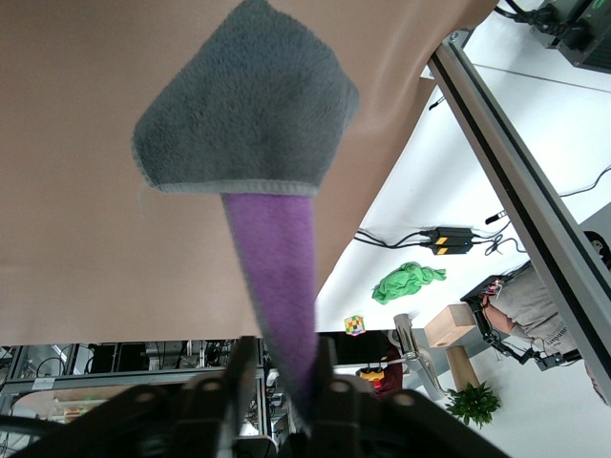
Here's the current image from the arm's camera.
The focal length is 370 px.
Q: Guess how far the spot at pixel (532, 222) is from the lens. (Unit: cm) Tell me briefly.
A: 37.3 cm.
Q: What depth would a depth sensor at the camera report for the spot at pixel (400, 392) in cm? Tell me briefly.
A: 11.4 cm, roughly.
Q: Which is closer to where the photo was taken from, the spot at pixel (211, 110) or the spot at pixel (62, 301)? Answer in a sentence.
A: Pretty sure it's the spot at pixel (211, 110).
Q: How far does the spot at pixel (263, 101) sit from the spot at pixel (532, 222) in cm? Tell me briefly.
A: Roughly 34.3 cm.
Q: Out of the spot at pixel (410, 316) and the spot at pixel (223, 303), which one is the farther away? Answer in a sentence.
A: The more distant is the spot at pixel (410, 316).
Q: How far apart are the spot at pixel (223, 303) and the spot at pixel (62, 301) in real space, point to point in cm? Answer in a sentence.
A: They're about 44.4 cm apart.
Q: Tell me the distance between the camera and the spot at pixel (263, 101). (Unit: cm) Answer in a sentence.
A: The depth is 13.4 cm.
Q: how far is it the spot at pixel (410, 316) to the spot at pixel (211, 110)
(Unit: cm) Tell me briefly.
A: About 151.6 cm, straight-line.
